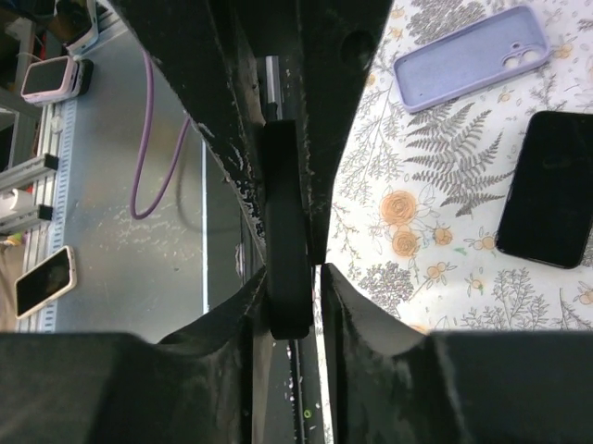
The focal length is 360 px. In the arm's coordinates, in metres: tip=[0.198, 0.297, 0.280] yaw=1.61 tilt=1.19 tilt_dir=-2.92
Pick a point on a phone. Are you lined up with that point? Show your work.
Phone: at (547, 219)
Going straight down, the gripper lands at: (404, 306)
Offset right in the image ≈ 0.139 m
Offset up in the image ≈ 0.074 m
Image right, in the arm's axes = (cos(yaw), sin(yaw)) = (cos(1.61), sin(1.61)) = (-0.039, 0.999)
Image up, in the arm's axes = (-sin(yaw), cos(yaw)) = (-0.999, -0.039)
Move = offset right · image right + offset up · image up = 0.139 · (-0.039, 0.999) + 0.074 · (-0.999, -0.039) = (-0.079, 0.136) m
New position = tip + move = (0.198, 0.297) + (-0.079, 0.136) = (0.119, 0.433) m
Distance to move = √((-0.079)² + 0.136²) = 0.157 m
Lined up (within 0.02 m)? 0.157 ≥ 0.02, so no
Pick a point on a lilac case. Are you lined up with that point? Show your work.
Lilac case: at (474, 57)
Going straight down, the gripper lands at: (404, 306)
Offset right in the image ≈ 0.103 m
Offset up in the image ≈ 0.265 m
Image right, in the arm's axes = (cos(yaw), sin(yaw)) = (cos(1.61), sin(1.61)) = (-0.039, 0.999)
Image up, in the arm's axes = (-sin(yaw), cos(yaw)) = (-0.999, -0.039)
Move = offset right · image right + offset up · image up = 0.103 · (-0.039, 0.999) + 0.265 · (-0.999, -0.039) = (-0.269, 0.093) m
New position = tip + move = (0.198, 0.297) + (-0.269, 0.093) = (-0.071, 0.390) m
Distance to move = √((-0.269)² + 0.093²) = 0.285 m
Lined up (within 0.02 m)? 0.285 ≥ 0.02, so no
